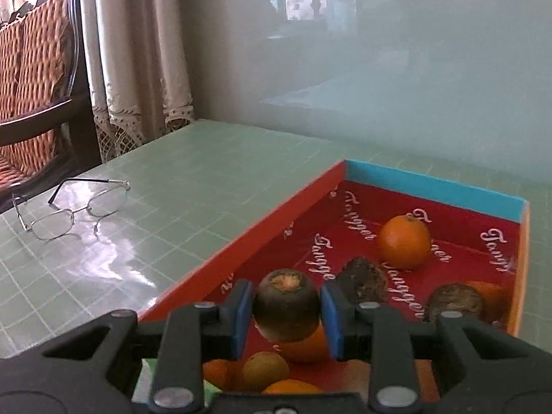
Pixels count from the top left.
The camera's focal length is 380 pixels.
After a quarter turn counterclockwise, is the dark brownish fruit located at (285, 303) above or below the round orange located at (403, 241)?
a) above
b) below

b

Say the round orange located at (403, 241) is blown leftward. Does it drift toward the middle or the edge of the image?
a) the edge
b) the middle

b

If the round orange located at (403, 241) and the dark brownish fruit located at (285, 303) were lined up directly in front of the lens without changing how far each is from it, which would stay fully visible, the dark brownish fruit located at (285, 303) or the round orange located at (403, 241)?
a) the dark brownish fruit
b) the round orange

a

Suppose you skip the round orange located at (403, 241) except when it is nearer the camera than the dark brownish fruit located at (285, 303). Do you skip the round orange located at (403, 241)?
a) no
b) yes

b

